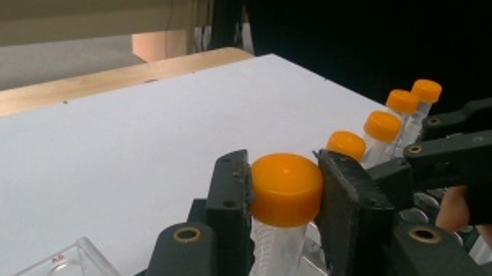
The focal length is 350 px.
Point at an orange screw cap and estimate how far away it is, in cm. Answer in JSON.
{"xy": [382, 125], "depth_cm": 21.9}
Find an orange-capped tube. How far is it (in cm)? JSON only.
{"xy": [286, 174], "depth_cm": 8.8}
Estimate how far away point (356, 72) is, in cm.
120.6
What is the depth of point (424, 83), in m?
0.278
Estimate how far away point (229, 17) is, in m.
1.521
